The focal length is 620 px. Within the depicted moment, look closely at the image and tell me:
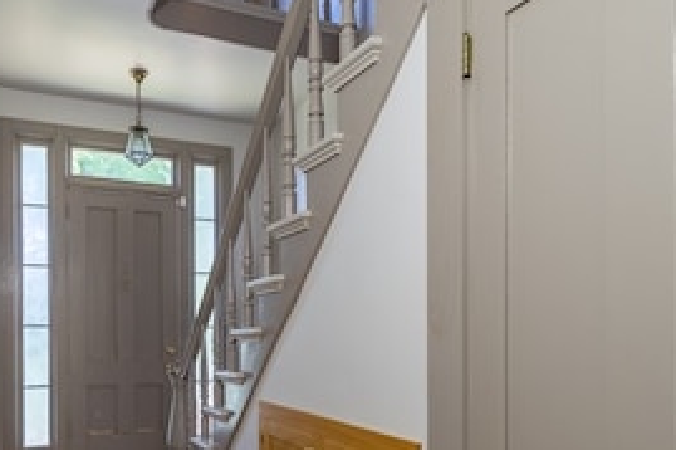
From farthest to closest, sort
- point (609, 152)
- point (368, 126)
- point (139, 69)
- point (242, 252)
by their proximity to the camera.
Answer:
point (139, 69) > point (242, 252) > point (368, 126) > point (609, 152)

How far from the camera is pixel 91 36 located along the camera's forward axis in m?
3.46

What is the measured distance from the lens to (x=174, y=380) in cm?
338

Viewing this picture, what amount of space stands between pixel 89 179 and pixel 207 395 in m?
2.01

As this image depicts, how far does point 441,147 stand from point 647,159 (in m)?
0.48

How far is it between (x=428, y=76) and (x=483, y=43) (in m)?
0.16

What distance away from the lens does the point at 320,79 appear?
2090 millimetres

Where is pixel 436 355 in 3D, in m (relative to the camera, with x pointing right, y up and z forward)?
(0.22, -0.31, 1.44)

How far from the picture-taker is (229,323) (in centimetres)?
278

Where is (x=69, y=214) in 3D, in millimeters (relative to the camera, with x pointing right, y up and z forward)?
(-1850, 50, 4168)

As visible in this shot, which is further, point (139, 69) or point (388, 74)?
point (139, 69)

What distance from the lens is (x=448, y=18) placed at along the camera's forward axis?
152 centimetres

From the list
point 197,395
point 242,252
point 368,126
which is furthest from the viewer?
point 197,395

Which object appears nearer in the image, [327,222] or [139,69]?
[327,222]

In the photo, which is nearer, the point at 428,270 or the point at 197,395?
the point at 428,270

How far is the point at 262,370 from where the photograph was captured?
2319 mm

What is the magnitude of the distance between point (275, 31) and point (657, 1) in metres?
2.55

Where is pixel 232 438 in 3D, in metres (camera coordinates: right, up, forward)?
(-0.47, -0.95, 2.61)

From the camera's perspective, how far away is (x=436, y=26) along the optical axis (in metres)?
1.56

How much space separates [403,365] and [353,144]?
634 mm

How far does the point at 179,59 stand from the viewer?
380 cm

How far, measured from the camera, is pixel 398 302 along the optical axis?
1591 mm

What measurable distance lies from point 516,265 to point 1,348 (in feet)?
11.9
